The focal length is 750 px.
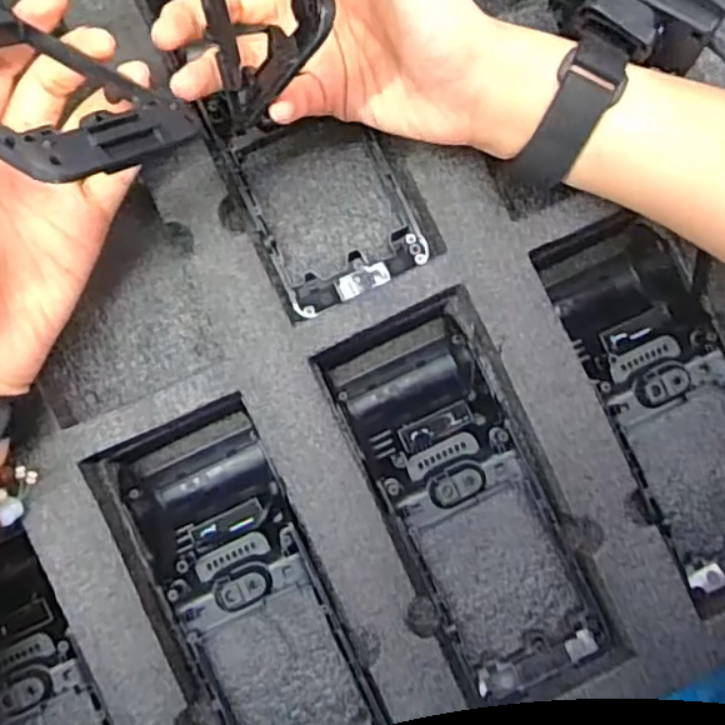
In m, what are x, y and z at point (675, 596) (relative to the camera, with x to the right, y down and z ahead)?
(0.146, 0.110, 0.351)

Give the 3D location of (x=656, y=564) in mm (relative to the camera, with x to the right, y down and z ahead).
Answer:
(138, 95, 352)

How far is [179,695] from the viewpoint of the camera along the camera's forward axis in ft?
1.12

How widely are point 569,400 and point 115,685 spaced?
246mm

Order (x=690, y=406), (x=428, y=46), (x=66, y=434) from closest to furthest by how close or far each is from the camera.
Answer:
(x=428, y=46) < (x=66, y=434) < (x=690, y=406)

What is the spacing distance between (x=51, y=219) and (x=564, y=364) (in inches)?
9.33

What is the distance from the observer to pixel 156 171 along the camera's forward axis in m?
0.35

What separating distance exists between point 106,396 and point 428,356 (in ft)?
0.56

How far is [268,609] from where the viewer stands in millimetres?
367

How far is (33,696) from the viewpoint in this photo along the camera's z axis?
358 mm

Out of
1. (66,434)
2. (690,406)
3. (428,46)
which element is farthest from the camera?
(690,406)

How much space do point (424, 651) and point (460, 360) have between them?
154 millimetres

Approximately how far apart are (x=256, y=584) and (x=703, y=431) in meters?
0.23

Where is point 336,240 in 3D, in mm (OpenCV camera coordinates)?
(-13, -61, 377)

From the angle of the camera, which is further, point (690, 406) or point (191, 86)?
point (690, 406)

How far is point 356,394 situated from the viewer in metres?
0.42

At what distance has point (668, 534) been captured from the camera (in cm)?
37.0

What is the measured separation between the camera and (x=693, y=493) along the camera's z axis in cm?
37.8

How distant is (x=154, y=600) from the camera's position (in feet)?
1.17

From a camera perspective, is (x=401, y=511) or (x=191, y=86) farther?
(x=401, y=511)

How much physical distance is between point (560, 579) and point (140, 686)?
20.5cm

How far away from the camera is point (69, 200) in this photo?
1.048 feet
